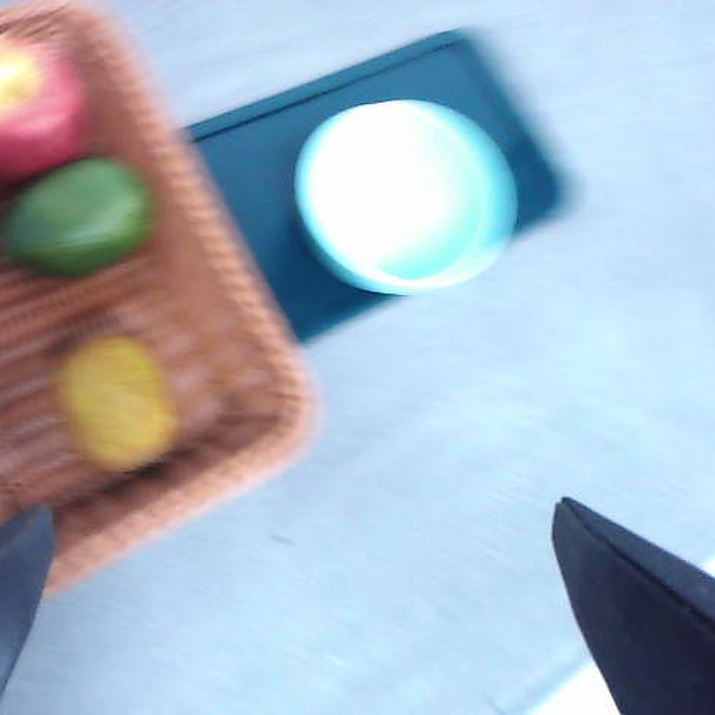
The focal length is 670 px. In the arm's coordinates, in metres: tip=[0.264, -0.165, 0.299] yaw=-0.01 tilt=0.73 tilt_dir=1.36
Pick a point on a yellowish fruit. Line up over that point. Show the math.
Yellowish fruit: pixel (118, 399)
Going straight down, the gripper lands at: (222, 583)
Gap right in the image ≈ -0.060 m
Gap up in the image ≈ 0.084 m
Image right, in the arm's axes = (cos(yaw), sin(yaw)) = (cos(-0.01), sin(-0.01)) = (1.000, -0.010)
Image up, in the arm's axes = (-sin(yaw), cos(yaw)) = (0.010, 1.000)
Move = gap right × image right + gap up × image up = -0.060 × (1.000, -0.010) + 0.084 × (0.010, 1.000) = (-0.059, 0.085) m
Target = tip + move = (0.264, -0.165) + (-0.059, 0.085) = (0.205, -0.080) m
Distance to move = √((-0.059)² + 0.085²) = 0.103 m
Already lined up (within 0.02 m)? 0.103 ≥ 0.02, so no
